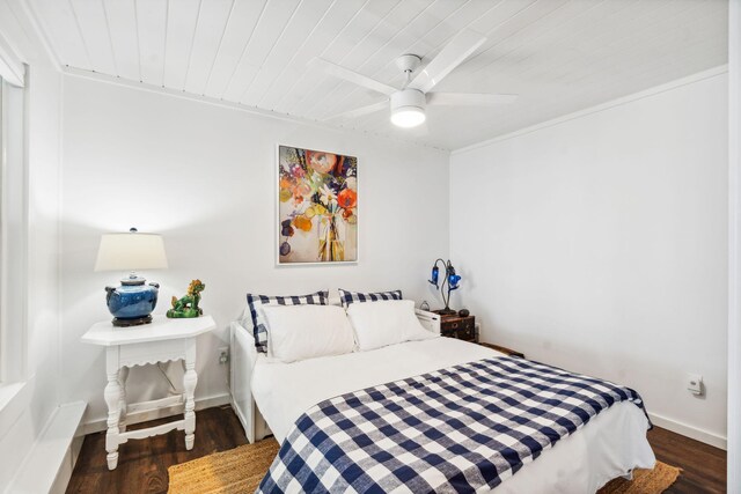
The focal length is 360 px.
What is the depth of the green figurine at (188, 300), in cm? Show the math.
Opposite edges: (192, 280), (192, 318)
Actual span ~ 26.8 cm
Span in pixels = 318 - 280 = 38 px
Depth = focal length * actual span / span in pixels = 360 * 26.8 / 38 = 253.9 cm
